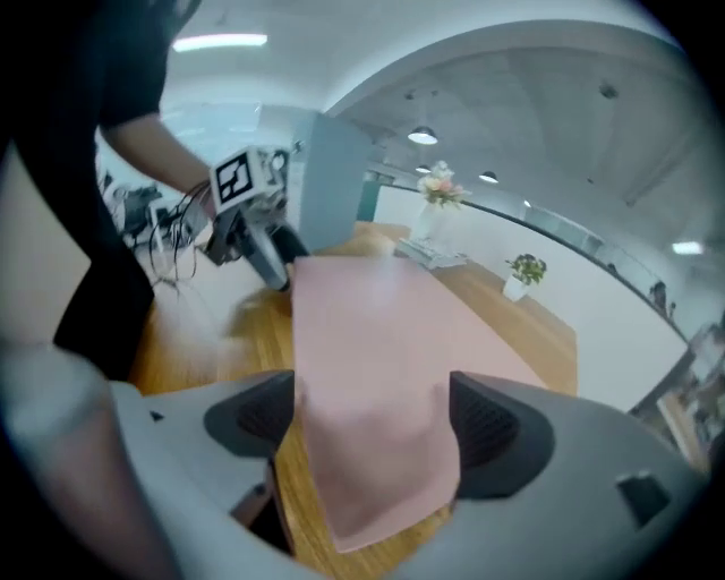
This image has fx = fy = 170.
How far is the point at (x=395, y=138) from where the picture was taken?
Options: 8360 millimetres | 2473 millimetres | 15370 millimetres | 4547 millimetres
4547 millimetres
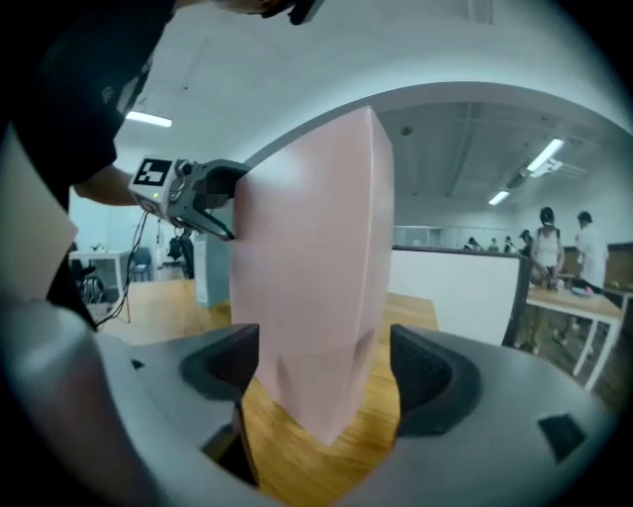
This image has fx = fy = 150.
How far is the point at (x=334, y=214) from where the picture was taken?
Options: 46 millimetres | 90 millimetres | 176 millimetres | 23 millimetres
90 millimetres
